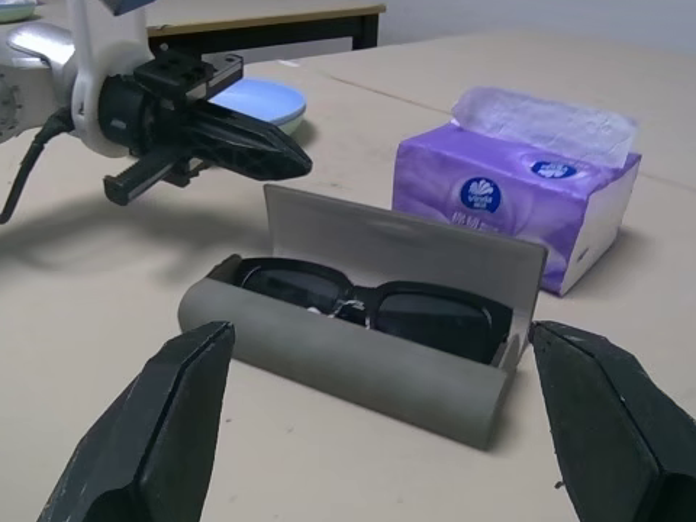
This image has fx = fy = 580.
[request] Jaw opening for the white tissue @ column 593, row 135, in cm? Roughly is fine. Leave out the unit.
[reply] 3
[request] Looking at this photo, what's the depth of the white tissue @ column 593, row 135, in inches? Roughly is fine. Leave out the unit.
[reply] 13
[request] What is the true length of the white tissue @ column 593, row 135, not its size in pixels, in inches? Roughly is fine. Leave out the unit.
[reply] 4
